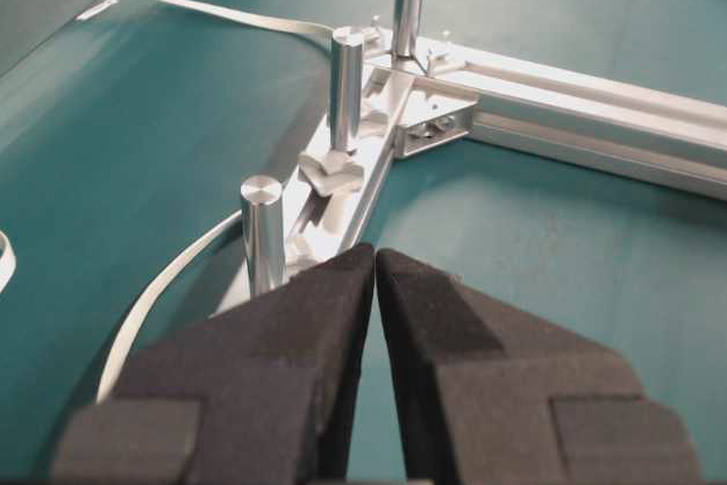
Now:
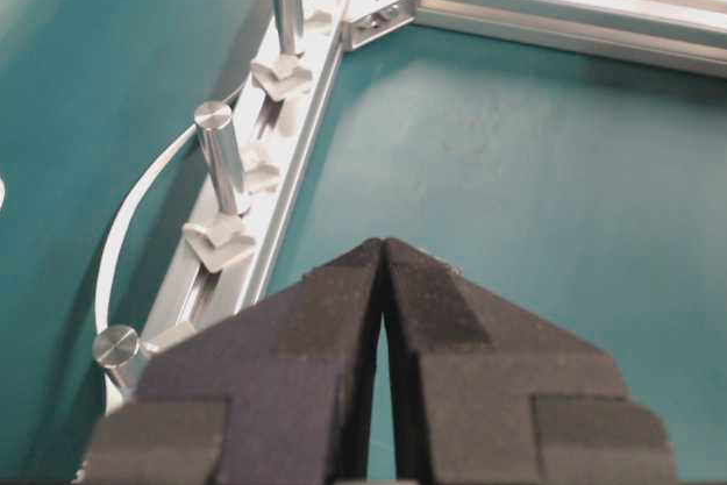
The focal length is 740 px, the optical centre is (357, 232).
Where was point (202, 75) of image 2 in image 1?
[243, 170]
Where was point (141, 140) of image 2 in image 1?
[170, 229]
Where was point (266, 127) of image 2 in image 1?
[309, 222]
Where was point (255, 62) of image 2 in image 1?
[304, 154]
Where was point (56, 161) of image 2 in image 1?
[76, 243]
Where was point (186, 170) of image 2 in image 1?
[215, 264]
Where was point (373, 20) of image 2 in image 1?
[427, 130]
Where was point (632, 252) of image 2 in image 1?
[711, 396]
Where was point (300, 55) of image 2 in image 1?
[352, 152]
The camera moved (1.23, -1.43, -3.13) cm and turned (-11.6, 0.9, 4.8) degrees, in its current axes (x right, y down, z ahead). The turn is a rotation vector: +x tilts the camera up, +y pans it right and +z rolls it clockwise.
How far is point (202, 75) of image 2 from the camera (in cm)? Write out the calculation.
Same point in image 1: (243, 170)
Lens distortion: small
Without the rotation = (243, 170) rotated by (11.6, -0.9, -4.8) degrees = (215, 25)
Disparity in y = 25 - 75 = -50 px
Pixels from centre = 25 - 232 = -207 px
Depth = (focal length * move down - pixels from centre * move ahead) / disparity = (740 * (-1.43) - (-207) * (-3.13)) / (-50) = (-1058.2 - 647.91) / (-50) = -1706.11 / (-50) = 34.1 cm
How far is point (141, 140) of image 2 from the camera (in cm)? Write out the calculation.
Same point in image 1: (170, 229)
Lens distortion: small
Without the rotation = (170, 229) rotated by (11.6, -0.9, -4.8) degrees = (148, 94)
Disparity in y = 94 - 140 = -46 px
Pixels from centre = 94 - 232 = -138 px
Depth = (focal length * move down - pixels from centre * move ahead) / disparity = (740 * (-1.43) - (-138) * (-3.13)) / (-46) = (-1058.2 - 431.94) / (-46) = -1490.14 / (-46) = 32.4 cm
